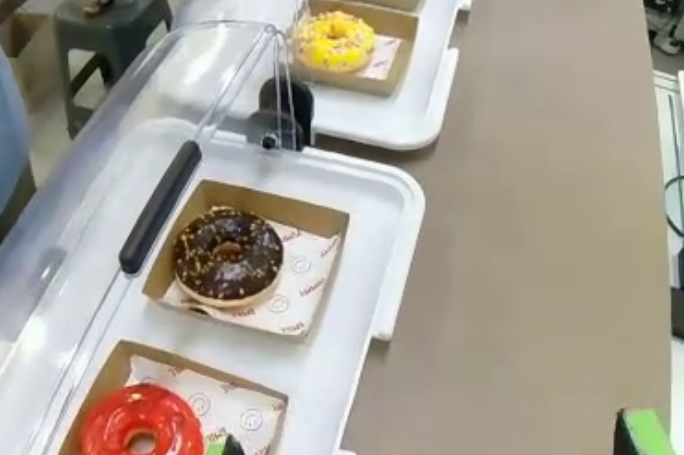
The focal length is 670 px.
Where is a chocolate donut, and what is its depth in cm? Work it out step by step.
Location: (228, 258)
Endpoints: (175, 241), (277, 275)
Size in the image = √((277 - 175)² + (275 - 241)²) = 108 px
Real size ≈ 9.1 cm
Distance from the camera = focal length × real size / size in the image = 670 × 9.1 / 108 = 56.5 cm
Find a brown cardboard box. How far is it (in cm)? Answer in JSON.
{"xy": [111, 378], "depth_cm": 48.0}
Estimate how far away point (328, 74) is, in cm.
70.4
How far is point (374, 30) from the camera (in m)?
0.787
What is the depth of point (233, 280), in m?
0.530
